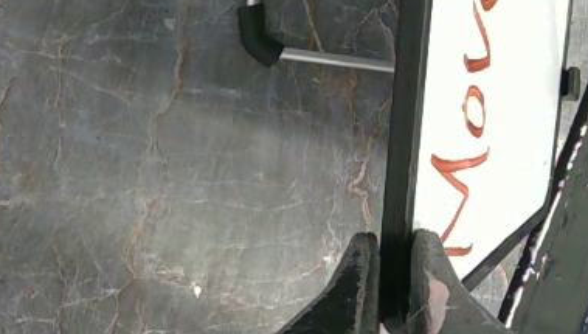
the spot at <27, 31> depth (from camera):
24.8 cm
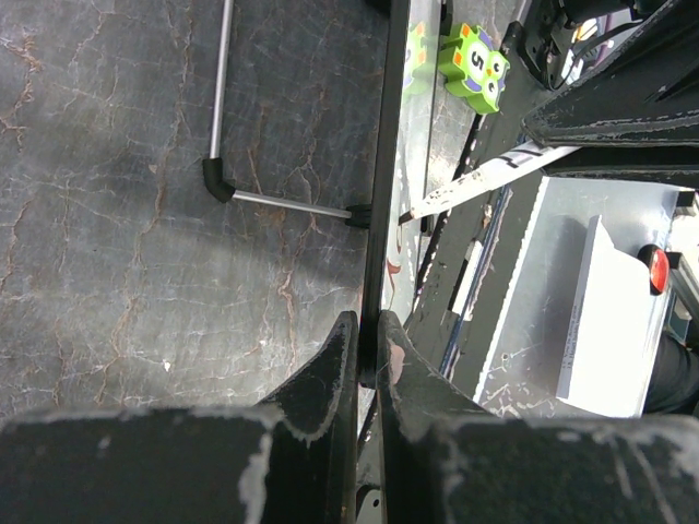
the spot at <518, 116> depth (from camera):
45.2 cm
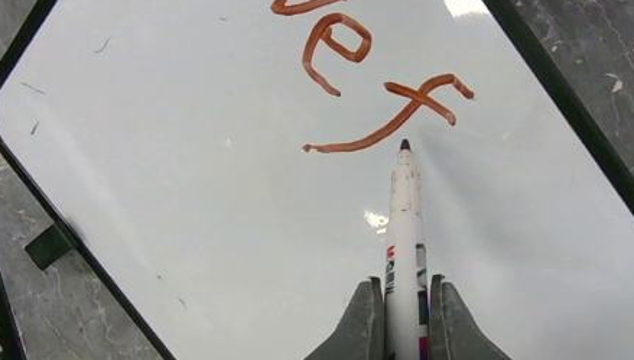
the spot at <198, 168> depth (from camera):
24.3 cm
